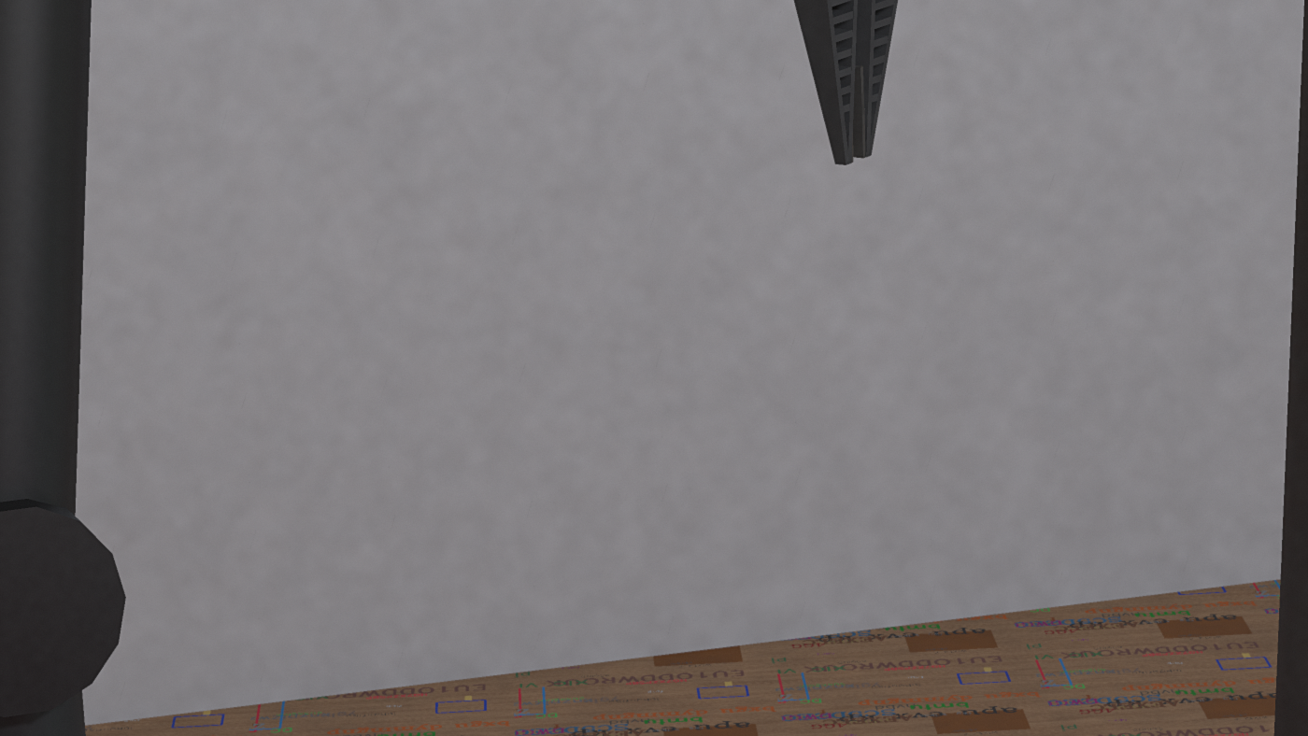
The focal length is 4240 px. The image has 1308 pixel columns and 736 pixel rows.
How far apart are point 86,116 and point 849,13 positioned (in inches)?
16.43

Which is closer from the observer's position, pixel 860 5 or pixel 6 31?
pixel 6 31

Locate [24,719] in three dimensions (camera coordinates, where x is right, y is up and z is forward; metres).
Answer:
(-0.233, -0.130, 1.569)

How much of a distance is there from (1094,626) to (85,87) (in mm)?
3148

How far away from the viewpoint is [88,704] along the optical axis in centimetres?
440.9

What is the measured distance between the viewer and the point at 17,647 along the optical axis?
1549 mm

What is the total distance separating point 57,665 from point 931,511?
3.093 m

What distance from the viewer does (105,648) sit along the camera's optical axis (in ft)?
5.123

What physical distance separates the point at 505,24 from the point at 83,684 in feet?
9.326

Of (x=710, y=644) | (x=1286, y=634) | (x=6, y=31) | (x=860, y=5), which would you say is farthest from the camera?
(x=710, y=644)

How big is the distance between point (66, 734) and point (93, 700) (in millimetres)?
2858

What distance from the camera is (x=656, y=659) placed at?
14.911 feet

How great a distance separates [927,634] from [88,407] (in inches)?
37.09

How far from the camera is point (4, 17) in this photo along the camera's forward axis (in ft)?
4.964

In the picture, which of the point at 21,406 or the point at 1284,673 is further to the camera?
the point at 21,406

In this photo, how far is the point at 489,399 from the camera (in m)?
4.448

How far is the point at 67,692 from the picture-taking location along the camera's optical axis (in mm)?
1560

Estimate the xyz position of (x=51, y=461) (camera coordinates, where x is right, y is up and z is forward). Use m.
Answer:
(-0.221, -0.034, 1.557)

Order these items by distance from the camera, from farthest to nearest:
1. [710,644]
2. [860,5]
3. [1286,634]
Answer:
1. [710,644]
2. [860,5]
3. [1286,634]

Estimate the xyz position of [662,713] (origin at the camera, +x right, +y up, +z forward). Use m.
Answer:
(0.009, -0.355, 4.369)

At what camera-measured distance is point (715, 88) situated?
4.437 meters

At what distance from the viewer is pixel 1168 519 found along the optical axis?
15.354ft

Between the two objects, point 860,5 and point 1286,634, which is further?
point 860,5
